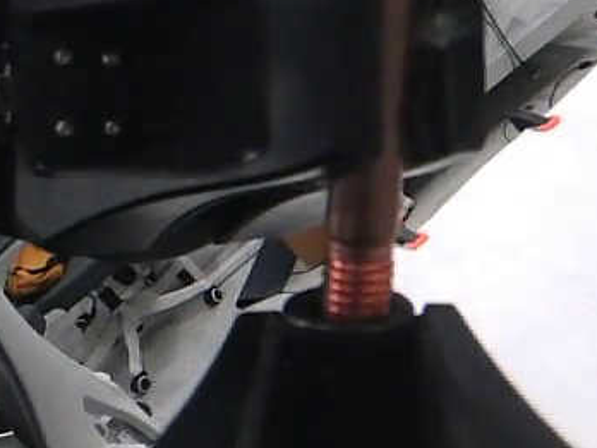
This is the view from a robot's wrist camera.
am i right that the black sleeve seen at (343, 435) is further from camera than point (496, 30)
No
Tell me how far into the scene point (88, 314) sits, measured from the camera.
287.4 cm
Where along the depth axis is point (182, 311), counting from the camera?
258.4 cm
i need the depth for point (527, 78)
223.6 cm
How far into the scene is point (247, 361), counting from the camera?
10.2 cm
